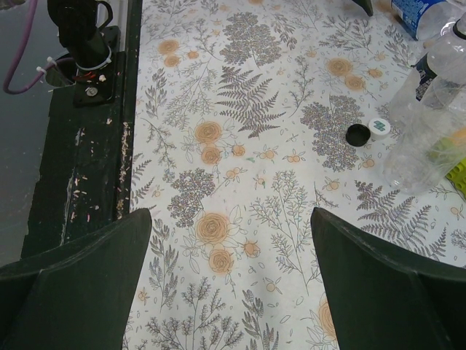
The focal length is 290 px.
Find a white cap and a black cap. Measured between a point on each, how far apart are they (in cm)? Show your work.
White cap: pixel (379, 127), depth ≈ 38.3 cm
Black cap: pixel (358, 133), depth ≈ 38.8 cm
Offset across the image ≈ 2.8 cm
Depth offset = 38.8 - 38.3 = 0.5 cm
Total distance = sqrt(offset across the image^2 + depth offset^2) = sqrt(2.8^2 + 0.5^2) = 2.8 cm
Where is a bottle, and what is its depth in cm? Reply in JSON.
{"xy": [447, 52], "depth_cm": 28.5}
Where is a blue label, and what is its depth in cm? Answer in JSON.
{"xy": [413, 16], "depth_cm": 43.7}
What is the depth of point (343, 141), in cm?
39.3
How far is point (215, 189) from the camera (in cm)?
37.9
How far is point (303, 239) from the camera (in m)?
0.338
